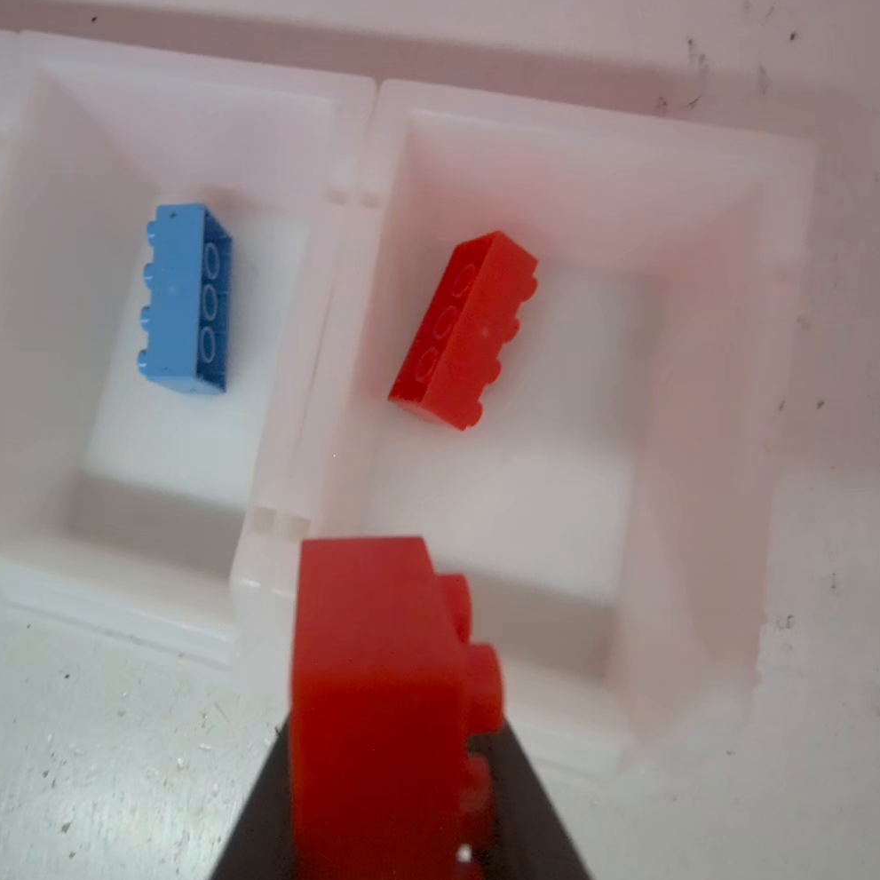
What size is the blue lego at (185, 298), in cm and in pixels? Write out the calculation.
True size ~ 6.7 cm
Endpoints: (182, 391), (189, 204)
Size in pixels = sqrt((189 - 182)**2 + (391 - 204)**2) = 187 px
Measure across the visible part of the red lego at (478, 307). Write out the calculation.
True size ~ 6.5 cm
Endpoints: (430, 417), (510, 238)
Size in pixels = sqrt((510 - 430)**2 + (417 - 238)**2) = 196 px
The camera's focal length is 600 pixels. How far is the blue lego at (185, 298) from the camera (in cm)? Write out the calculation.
Depth = focal length * true size / size in pixels = 600 * 6.7 / 187 = 21.5 cm
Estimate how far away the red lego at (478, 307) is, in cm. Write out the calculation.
Depth = focal length * true size / size in pixels = 600 * 6.5 / 196 = 19.9 cm
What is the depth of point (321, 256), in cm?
17.0
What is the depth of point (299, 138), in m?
0.195
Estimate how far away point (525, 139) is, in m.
0.171
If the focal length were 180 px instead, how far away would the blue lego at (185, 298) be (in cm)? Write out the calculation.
Depth = focal length * true size / size in pixels = 180 * 6.7 / 187 = 6.4 cm
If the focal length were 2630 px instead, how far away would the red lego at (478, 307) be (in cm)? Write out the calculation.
Depth = focal length * true size / size in pixels = 2630 * 6.5 / 196 = 87.2 cm
